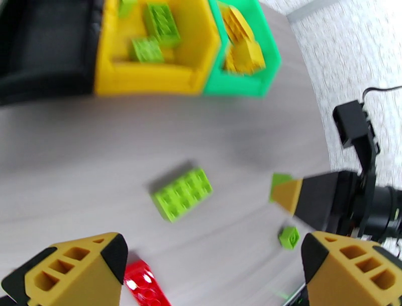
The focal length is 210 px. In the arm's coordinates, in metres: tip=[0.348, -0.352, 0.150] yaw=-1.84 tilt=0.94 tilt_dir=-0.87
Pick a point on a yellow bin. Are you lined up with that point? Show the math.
Yellow bin: at (145, 80)
Going straight down, the gripper lands at: (126, 223)
Error right in the picture ~ -0.006 m, after correcting for the viewing angle (in raw pixels, the point is right of the landing spot)
Error up in the picture ~ 0.134 m
Picture right, in the arm's axes = (cos(yaw), sin(yaw)) = (cos(-1.84), sin(-1.84)) = (-0.266, -0.964)
Picture up, in the arm's axes = (-sin(yaw), cos(yaw)) = (0.964, -0.266)
Move = error right * picture right + error up * picture up = -0.006 * (-0.266, -0.964) + 0.134 * (0.964, -0.266) = (0.131, -0.030) m
Goal = tip + move = (0.348, -0.352) + (0.131, -0.030) = (0.479, -0.382) m
Distance to move = sqrt(0.131**2 + (-0.030)**2) = 0.134 m
Lined up (within 0.02 m)? 0.134 >= 0.02, so no
